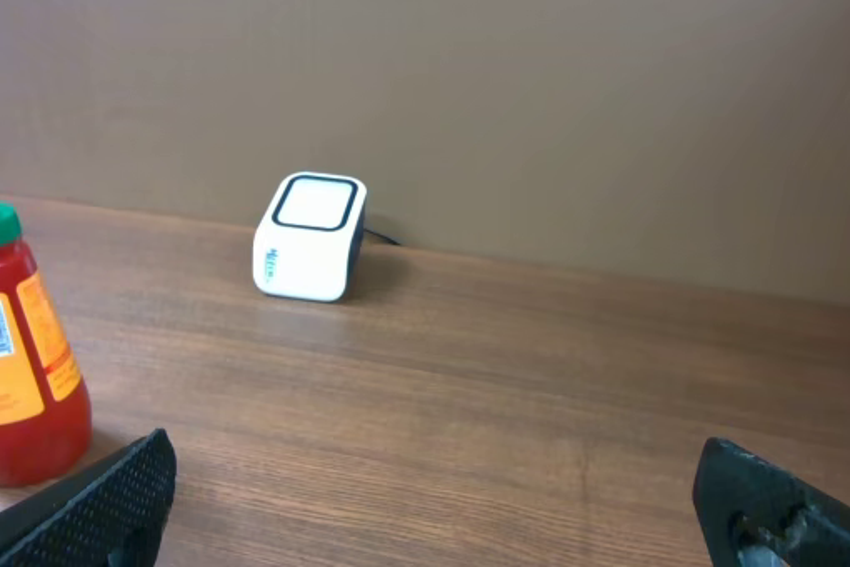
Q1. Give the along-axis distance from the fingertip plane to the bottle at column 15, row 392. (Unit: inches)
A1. I'd say 5.7 in.

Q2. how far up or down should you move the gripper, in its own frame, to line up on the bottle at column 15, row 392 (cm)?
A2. It's 9.9 cm down.

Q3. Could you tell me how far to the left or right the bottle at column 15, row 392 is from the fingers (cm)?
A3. Probably 21.2 cm left.

